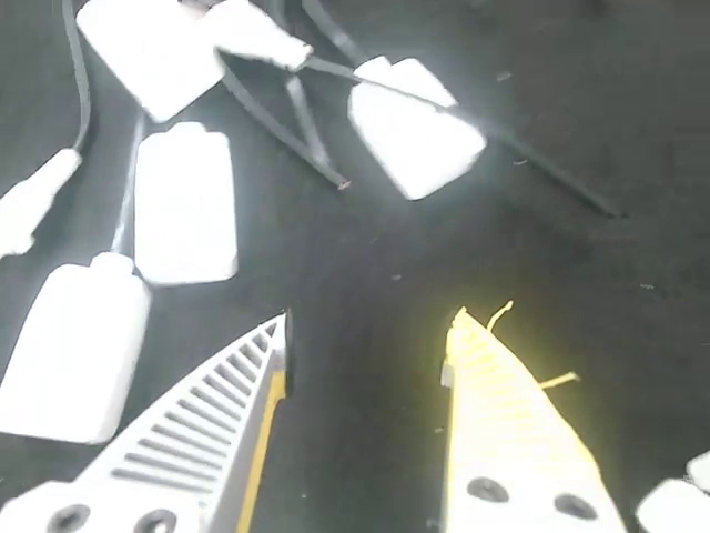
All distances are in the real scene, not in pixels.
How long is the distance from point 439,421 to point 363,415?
0.03 metres

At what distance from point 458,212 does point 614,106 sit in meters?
0.10

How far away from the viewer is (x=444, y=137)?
7.23 inches

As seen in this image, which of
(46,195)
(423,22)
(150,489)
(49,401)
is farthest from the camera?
(423,22)

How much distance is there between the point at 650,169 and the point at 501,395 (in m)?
0.18

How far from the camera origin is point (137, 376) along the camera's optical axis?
0.535 feet

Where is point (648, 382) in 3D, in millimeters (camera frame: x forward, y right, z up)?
(190, 115, -46)

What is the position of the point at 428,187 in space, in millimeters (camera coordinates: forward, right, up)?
(187, 32, 27)

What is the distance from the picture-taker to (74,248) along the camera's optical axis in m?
0.17

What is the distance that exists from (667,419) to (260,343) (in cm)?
16.3

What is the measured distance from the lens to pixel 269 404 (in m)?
0.10

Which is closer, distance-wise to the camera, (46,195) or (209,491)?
(209,491)

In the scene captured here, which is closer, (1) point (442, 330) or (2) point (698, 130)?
(1) point (442, 330)

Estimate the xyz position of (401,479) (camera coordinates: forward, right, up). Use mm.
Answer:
(165, 19, -72)

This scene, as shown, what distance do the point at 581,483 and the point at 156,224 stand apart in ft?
0.44

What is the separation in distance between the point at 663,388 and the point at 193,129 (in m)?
0.20

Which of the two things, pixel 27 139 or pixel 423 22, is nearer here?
pixel 27 139

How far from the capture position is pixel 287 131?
193 millimetres

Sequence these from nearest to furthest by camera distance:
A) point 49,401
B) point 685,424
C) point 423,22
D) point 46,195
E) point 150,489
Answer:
1. point 150,489
2. point 49,401
3. point 46,195
4. point 685,424
5. point 423,22

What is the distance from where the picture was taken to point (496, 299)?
0.19 meters

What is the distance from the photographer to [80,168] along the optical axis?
0.581 feet

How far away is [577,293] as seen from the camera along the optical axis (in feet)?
0.64

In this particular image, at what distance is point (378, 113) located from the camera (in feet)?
0.61
